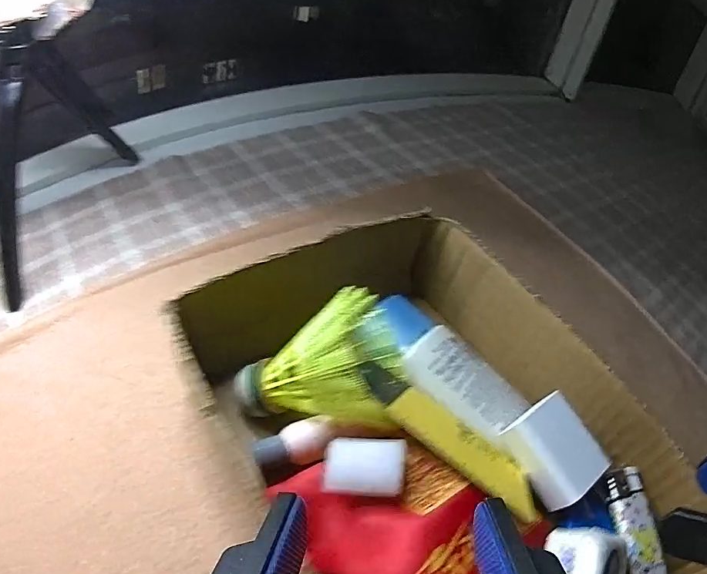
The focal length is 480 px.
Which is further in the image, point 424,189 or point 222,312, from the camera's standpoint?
point 424,189

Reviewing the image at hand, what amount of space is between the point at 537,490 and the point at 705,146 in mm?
1063

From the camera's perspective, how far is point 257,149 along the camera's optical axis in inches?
17.05

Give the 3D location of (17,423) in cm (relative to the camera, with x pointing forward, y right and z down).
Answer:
(20.5, -18.7, 6.3)

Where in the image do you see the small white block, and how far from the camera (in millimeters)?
(365,466), 171 millimeters

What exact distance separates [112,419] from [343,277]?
0.487ft

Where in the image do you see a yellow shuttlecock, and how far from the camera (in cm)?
(318,364), 19.9 cm

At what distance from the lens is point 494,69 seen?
2.280ft

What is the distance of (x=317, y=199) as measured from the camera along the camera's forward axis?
1.242ft

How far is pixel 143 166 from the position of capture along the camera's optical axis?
39.7cm

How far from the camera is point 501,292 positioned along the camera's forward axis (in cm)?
26.5

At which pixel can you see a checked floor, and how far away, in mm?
[310, 163], 422 mm

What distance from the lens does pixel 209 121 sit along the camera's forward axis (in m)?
0.448

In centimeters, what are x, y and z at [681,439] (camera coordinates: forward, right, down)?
(25.0, 22.0, 9.3)

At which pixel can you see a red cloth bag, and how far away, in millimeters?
(388, 564), 147 millimeters

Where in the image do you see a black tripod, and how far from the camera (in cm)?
(9, 163), 24.5 cm

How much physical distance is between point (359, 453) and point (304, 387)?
0.141 feet

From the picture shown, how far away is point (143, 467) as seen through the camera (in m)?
0.201

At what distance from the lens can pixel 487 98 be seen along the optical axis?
25.17 inches

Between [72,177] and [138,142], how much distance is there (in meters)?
0.070

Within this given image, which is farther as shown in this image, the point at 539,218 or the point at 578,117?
the point at 578,117

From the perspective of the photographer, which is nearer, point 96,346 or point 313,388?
point 313,388
